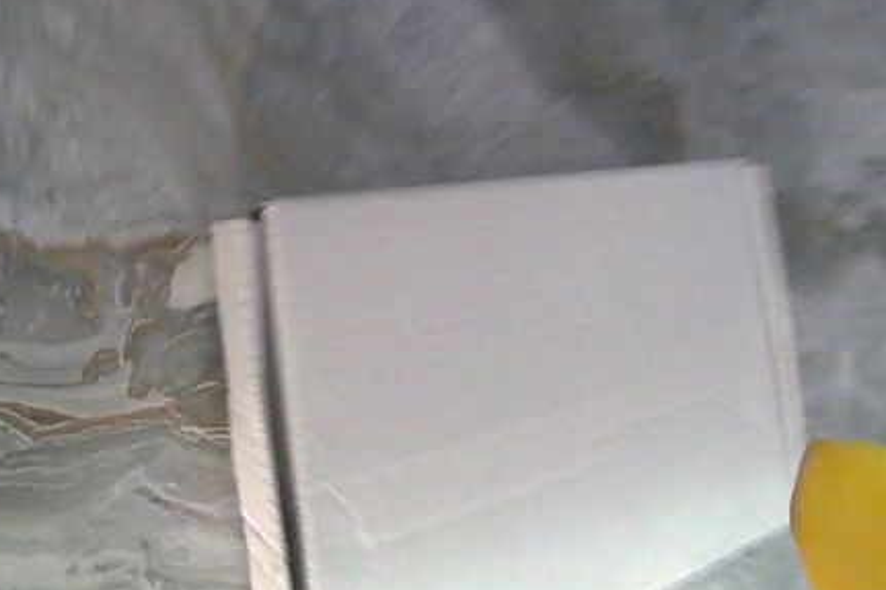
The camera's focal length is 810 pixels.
Q1. Identify whether the paper box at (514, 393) is left or right of the gripper in the image. Use a full sentence.
A1. Aligning the TCP with the paper box requires a shift to the right.

